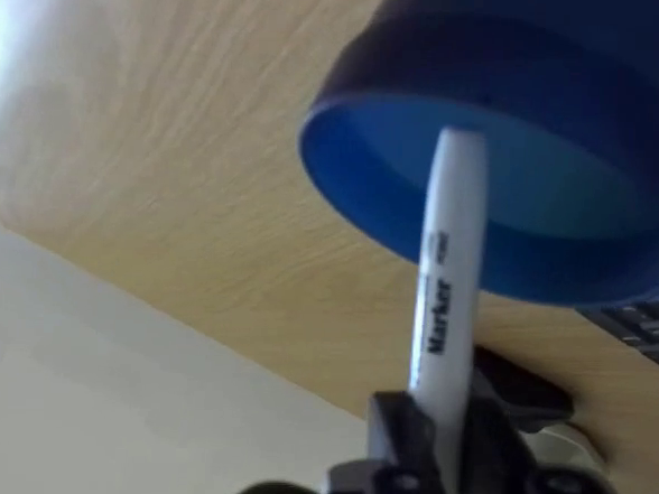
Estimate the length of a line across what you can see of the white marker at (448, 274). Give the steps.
Physical size ≈ 5.7 cm
Endpoints: (434, 435), (462, 130)
Apparent size = √((462 - 434)² + (435 - 130)²) = 306 px
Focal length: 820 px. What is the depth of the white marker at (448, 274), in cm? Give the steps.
Distance from the camera = focal length × physical size / apparent size = 820 × 5.7 / 306 = 15.3 cm
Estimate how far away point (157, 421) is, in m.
0.993
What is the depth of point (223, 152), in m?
0.412
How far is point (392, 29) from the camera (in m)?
0.139
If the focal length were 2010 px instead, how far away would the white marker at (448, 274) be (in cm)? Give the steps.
Distance from the camera = focal length × physical size / apparent size = 2010 × 5.7 / 306 = 37.4 cm
